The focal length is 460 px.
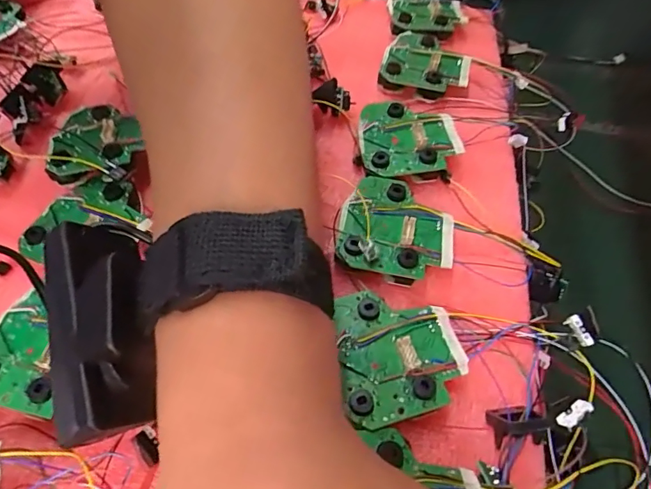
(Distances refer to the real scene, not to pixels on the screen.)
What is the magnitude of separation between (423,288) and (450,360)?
40mm

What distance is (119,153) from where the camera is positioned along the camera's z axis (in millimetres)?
226

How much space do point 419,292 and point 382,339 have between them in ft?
0.122

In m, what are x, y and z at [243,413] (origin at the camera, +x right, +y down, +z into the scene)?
(-0.020, 0.042, 0.114)

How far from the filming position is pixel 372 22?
319 millimetres

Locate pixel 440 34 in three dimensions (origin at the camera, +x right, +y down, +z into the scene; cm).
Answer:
(7.7, -14.0, 31.0)

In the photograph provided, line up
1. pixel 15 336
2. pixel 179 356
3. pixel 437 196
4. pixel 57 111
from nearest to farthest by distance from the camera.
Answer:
1. pixel 179 356
2. pixel 15 336
3. pixel 437 196
4. pixel 57 111

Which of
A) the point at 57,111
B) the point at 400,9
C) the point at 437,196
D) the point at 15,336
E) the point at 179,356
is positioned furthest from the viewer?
the point at 400,9

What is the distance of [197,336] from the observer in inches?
4.68

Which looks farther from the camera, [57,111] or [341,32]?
[341,32]

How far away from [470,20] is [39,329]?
0.315m

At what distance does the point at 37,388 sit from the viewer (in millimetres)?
170

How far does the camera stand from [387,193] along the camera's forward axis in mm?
229

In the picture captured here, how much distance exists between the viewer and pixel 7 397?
17.1cm

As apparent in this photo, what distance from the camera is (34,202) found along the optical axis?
0.245 metres

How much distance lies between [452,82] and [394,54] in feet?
0.134

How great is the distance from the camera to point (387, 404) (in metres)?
0.176

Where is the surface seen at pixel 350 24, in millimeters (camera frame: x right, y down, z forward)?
(18, -157, 330)

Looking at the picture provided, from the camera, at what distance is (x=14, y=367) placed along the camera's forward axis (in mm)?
179

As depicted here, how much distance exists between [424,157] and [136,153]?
14.7cm

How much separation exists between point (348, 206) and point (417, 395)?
93mm

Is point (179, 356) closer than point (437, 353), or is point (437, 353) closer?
point (179, 356)
